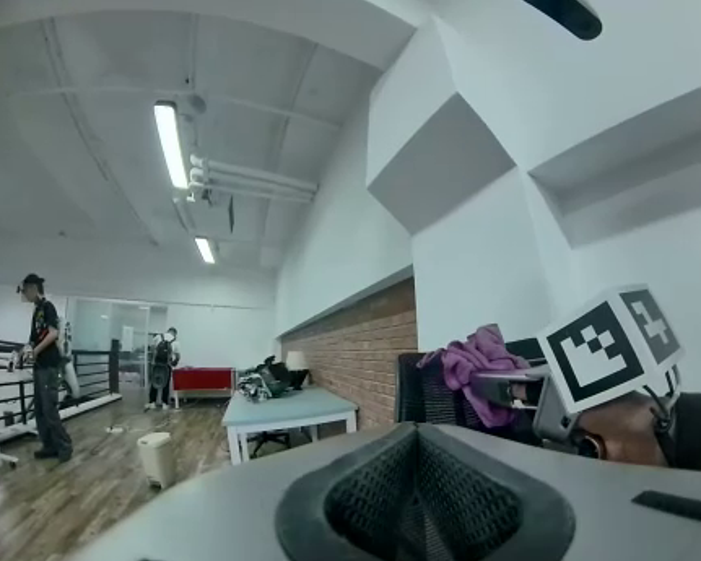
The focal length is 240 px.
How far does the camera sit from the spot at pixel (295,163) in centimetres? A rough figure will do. 263 cm.
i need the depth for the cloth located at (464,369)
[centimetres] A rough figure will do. 24 cm.
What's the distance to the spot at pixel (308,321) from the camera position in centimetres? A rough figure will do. 245 cm.
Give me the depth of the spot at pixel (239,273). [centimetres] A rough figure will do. 494 cm.
